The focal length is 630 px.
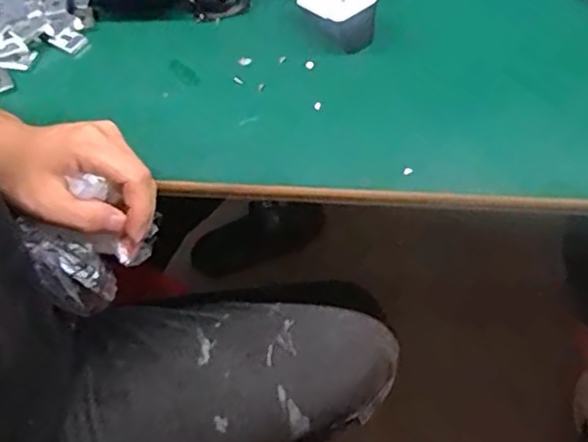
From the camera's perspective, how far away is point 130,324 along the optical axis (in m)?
0.610

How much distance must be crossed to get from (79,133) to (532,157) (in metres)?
0.321

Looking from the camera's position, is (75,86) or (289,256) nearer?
(75,86)

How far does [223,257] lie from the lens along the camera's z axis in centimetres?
130.3

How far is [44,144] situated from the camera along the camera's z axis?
0.423 meters

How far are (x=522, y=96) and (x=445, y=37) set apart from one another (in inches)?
3.49

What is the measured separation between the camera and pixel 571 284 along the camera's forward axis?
1103 mm

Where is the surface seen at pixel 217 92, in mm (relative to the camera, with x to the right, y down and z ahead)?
(-63, -107, 526)

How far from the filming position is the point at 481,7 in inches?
21.87

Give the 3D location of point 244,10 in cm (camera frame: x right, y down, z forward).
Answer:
(-4.5, -19.3, 57.1)

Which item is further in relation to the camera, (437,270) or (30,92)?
(437,270)

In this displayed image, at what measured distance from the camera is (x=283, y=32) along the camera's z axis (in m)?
0.549

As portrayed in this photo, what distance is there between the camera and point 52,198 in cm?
41.8

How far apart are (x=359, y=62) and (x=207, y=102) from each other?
131 mm

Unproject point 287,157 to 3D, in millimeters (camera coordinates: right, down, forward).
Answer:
(-4, -48, 480)

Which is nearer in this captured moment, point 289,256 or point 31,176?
point 31,176

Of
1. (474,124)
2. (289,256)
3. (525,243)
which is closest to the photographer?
(474,124)

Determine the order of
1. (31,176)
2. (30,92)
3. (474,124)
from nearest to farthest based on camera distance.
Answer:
(31,176) → (474,124) → (30,92)

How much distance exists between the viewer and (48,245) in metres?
0.435

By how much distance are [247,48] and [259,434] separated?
337mm

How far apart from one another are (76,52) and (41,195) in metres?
0.203

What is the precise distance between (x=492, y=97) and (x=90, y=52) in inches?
13.87

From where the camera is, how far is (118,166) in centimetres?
42.1
